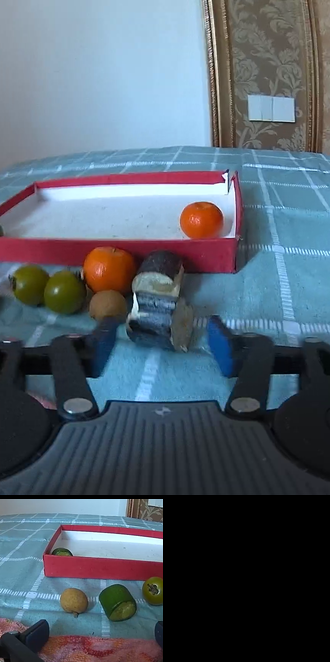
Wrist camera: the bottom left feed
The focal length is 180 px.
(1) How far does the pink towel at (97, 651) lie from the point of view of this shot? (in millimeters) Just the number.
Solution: 131
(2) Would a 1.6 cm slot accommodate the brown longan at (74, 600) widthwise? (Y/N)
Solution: N
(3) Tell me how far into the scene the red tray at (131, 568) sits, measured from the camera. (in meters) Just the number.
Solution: 0.249
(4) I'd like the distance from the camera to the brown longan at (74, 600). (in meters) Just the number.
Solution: 0.178
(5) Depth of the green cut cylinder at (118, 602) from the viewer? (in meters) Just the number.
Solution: 0.170
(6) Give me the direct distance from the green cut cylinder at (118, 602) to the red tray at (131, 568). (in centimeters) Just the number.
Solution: 9.1
